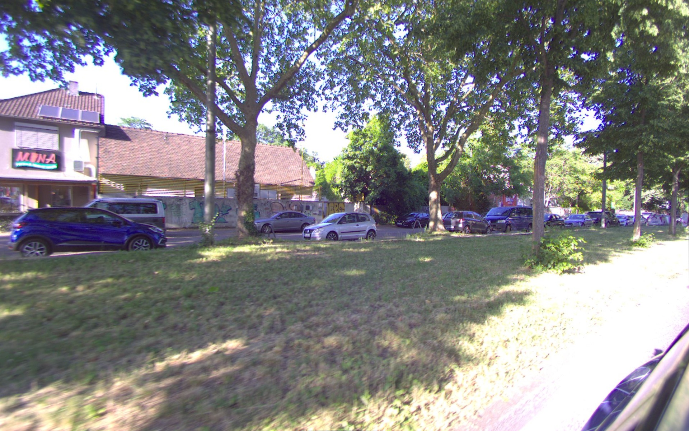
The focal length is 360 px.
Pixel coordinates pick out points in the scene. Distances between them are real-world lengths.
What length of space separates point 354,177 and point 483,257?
2538cm

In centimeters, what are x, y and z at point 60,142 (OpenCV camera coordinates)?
(-1829, -432, 2329)

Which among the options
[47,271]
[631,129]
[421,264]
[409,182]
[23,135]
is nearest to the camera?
[47,271]

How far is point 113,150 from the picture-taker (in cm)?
2413

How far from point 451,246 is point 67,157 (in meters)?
25.1

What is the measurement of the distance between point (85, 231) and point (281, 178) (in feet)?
63.7

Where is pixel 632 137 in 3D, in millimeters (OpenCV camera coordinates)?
(11352, -2761, 13832)

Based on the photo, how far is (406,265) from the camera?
26.3ft

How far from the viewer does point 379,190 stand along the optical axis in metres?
30.0

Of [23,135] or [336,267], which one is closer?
[336,267]

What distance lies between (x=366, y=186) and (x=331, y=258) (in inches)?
1065

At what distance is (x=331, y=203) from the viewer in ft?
101

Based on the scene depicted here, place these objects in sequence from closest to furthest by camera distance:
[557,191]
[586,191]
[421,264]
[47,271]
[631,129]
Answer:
1. [47,271]
2. [421,264]
3. [631,129]
4. [557,191]
5. [586,191]

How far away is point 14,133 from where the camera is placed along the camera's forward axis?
22.0 m

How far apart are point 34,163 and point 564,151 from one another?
206 ft

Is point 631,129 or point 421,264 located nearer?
point 421,264

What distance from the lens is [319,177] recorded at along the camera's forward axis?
37394mm

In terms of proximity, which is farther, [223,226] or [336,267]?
[223,226]

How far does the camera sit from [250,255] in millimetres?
8457

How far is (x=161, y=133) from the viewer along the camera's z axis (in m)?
27.4

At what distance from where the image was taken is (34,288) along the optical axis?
533cm

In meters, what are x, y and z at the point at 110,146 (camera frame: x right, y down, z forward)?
(-15.62, -4.26, 24.27)

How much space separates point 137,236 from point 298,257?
6474 mm
